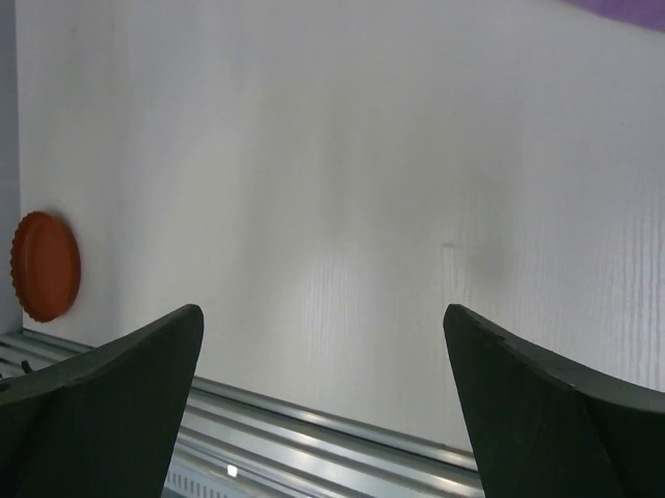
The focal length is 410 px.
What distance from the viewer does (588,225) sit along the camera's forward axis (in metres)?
0.29

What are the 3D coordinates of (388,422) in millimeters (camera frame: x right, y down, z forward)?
(51, 156, 372)

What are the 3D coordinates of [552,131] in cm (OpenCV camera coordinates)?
(16.0, -8.8, 29.3)

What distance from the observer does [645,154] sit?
0.27 meters

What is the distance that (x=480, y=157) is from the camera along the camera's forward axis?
0.32 m

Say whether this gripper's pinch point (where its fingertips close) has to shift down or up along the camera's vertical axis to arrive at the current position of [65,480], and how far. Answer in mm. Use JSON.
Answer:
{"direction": "down", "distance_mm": 20}

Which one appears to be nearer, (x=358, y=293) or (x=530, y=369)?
(x=530, y=369)

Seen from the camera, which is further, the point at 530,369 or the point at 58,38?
the point at 58,38

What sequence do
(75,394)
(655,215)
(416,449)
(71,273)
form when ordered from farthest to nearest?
(71,273) > (416,449) > (655,215) > (75,394)

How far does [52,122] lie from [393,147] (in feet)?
1.83

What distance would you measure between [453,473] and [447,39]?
14.24 inches

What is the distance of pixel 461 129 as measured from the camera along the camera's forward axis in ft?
1.06

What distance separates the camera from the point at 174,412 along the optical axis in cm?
12.1

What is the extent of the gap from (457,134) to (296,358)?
26.2cm

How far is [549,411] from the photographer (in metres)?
0.08

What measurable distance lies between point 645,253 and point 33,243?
2.614 ft

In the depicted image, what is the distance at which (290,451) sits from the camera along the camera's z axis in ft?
1.40

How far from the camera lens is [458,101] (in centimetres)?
32.4

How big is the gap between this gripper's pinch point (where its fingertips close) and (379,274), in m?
0.22

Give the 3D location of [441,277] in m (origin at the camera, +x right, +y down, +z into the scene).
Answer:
(0.090, 0.021, 0.339)

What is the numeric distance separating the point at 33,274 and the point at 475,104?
2.328 feet

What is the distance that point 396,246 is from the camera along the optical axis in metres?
0.36

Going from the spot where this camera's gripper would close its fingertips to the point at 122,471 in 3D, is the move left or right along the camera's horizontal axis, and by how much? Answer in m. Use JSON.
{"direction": "left", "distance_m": 0.043}

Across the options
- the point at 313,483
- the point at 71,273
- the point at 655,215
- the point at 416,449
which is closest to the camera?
the point at 655,215

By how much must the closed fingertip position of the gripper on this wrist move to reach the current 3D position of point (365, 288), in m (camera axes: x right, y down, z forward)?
(0.034, 0.013, 0.225)

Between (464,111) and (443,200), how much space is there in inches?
2.84

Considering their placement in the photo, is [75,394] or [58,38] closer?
[75,394]
